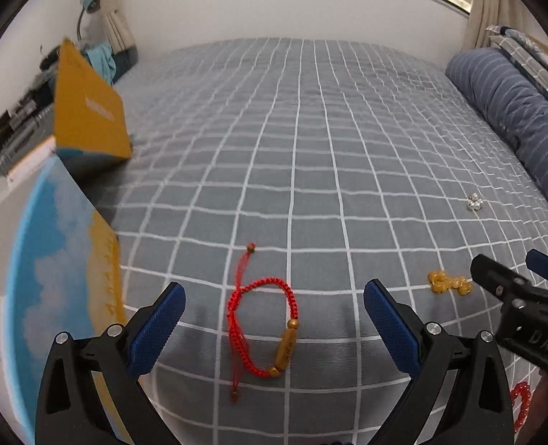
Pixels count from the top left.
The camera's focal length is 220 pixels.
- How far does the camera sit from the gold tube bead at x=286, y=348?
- 5.2 in or so.
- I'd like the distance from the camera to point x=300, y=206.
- About 8.5 in from the camera.
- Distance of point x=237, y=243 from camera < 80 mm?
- Nope.
